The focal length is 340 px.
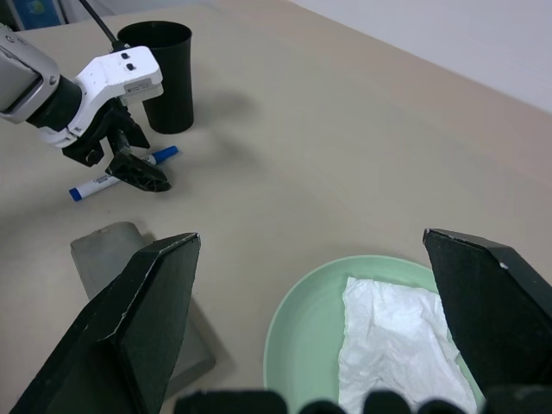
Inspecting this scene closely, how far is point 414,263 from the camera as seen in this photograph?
0.292 meters

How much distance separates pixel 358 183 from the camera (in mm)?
385

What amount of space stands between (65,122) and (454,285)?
32.7cm

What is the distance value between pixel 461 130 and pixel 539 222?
0.175 m

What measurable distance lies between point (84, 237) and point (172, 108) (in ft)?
0.647

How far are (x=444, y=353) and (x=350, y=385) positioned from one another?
0.252 feet

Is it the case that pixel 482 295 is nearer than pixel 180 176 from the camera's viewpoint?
Yes

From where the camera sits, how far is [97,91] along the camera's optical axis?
298mm

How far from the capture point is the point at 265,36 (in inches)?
26.48

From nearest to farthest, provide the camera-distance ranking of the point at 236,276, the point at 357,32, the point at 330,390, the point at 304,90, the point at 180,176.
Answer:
the point at 330,390 < the point at 236,276 < the point at 180,176 < the point at 304,90 < the point at 357,32

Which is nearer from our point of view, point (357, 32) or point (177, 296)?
point (177, 296)

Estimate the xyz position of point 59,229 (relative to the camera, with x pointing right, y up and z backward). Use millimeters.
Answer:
(-208, -22, -328)

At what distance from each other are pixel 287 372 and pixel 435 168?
1.013ft

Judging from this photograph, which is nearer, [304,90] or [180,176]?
[180,176]

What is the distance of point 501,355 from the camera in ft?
0.229

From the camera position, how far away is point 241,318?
10.61 inches

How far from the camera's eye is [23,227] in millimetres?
328

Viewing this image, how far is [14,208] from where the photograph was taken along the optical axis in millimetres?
343

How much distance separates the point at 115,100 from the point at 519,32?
0.593m

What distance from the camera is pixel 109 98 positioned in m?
0.308

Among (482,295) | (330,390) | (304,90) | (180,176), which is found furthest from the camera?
(304,90)

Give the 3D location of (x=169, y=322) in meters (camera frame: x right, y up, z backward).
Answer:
(-0.024, -0.027, -0.078)

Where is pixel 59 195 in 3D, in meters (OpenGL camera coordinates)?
(-0.225, 0.012, -0.357)
